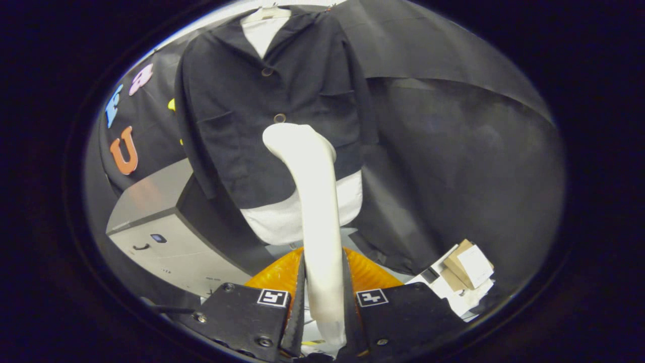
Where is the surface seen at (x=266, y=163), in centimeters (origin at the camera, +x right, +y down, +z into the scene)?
(-12.4, -5.1, 31.7)

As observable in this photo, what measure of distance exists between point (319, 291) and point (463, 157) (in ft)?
1.905

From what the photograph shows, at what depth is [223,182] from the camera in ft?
0.983

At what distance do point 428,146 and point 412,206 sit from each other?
0.377 metres

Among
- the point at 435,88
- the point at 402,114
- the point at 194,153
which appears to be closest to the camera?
the point at 194,153

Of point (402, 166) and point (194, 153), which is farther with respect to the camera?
point (402, 166)

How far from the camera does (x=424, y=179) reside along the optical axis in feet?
1.951

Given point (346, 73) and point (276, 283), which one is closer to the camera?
point (276, 283)

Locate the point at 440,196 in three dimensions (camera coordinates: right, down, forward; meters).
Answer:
(0.472, 0.057, 0.556)

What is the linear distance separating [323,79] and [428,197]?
65.6 cm

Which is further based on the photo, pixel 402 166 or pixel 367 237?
pixel 367 237

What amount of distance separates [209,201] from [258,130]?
0.247m

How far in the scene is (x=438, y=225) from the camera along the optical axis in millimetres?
622

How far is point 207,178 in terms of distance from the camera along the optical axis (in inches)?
12.08

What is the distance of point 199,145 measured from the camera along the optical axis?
0.869 feet

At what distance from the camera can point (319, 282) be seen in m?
0.099

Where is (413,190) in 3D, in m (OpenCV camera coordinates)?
(0.402, 0.031, 0.676)

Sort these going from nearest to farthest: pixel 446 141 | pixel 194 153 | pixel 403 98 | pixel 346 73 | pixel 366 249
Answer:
pixel 194 153 → pixel 346 73 → pixel 446 141 → pixel 403 98 → pixel 366 249

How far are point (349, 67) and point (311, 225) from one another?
1.398 feet

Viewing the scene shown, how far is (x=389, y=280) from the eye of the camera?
83 mm

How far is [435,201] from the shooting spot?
589mm

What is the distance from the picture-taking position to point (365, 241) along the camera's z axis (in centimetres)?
129.0
